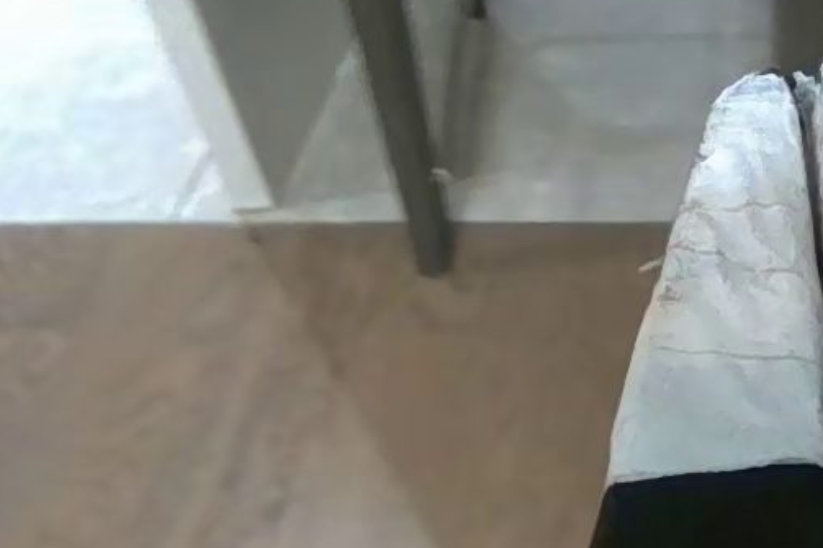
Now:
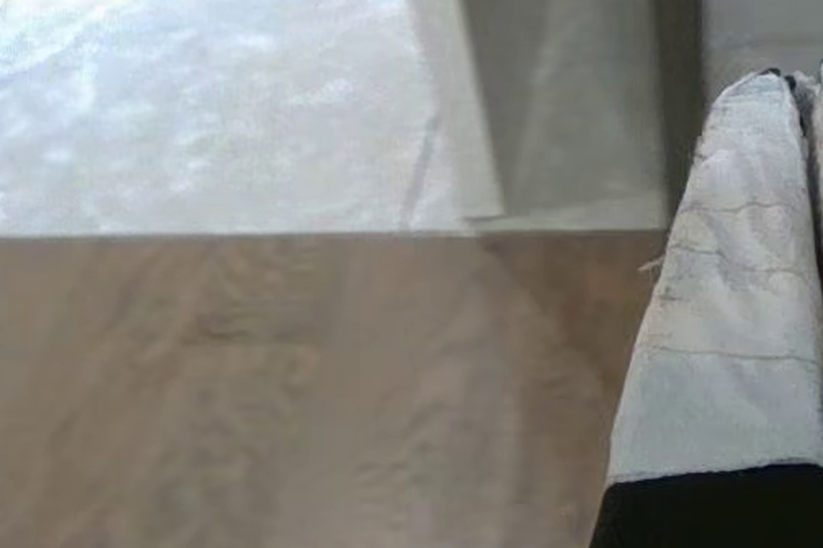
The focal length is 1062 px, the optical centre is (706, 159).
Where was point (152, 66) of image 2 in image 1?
out of view
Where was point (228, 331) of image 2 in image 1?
out of view
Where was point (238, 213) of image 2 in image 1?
[15, 203]
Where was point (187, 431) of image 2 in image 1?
out of view
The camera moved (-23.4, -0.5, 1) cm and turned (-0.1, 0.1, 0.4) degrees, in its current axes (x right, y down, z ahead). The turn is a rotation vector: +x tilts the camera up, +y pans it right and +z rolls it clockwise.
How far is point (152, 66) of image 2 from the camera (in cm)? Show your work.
In image 1: out of view, so can't triangulate
Depth by eye ≈ 122.5 cm
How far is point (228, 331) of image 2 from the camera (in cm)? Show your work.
In image 1: out of view, so can't triangulate
Depth by eye ≈ 94.1 cm
